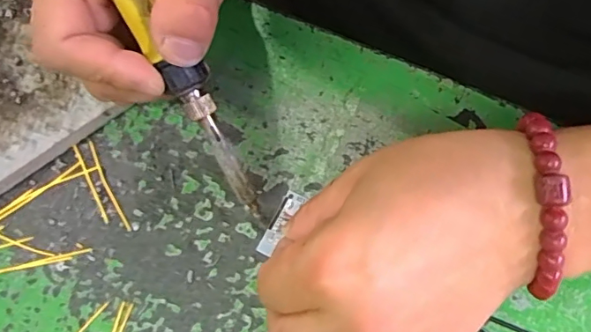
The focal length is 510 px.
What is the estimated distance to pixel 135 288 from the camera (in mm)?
245

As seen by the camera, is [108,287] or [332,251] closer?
[332,251]

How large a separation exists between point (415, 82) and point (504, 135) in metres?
0.091

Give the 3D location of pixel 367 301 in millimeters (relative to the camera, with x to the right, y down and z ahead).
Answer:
(23, 43, 161)

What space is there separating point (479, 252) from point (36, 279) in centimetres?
20.3

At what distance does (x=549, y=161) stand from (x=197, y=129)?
6.73 inches

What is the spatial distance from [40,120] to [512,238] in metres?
0.227

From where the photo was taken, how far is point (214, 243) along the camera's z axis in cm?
24.6

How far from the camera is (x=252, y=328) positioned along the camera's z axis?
0.760ft

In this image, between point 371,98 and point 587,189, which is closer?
point 587,189

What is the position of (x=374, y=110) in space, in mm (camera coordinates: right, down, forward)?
(40, -28, 254)

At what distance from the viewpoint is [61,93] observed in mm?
269

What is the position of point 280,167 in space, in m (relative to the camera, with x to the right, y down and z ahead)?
(-0.007, 0.001, 0.253)

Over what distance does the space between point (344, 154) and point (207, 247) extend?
0.079m

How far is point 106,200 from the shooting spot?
0.854ft

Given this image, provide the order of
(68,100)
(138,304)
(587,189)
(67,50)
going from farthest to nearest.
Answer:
1. (68,100)
2. (138,304)
3. (67,50)
4. (587,189)

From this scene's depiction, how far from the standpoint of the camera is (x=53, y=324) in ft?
0.806

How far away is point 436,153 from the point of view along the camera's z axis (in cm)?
17.4

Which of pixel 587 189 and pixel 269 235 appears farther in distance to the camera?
pixel 269 235

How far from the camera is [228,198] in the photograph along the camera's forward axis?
253mm

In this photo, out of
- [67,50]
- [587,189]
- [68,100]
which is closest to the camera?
[587,189]

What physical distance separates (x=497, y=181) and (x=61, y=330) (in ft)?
0.662

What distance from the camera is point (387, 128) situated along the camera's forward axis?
250 mm
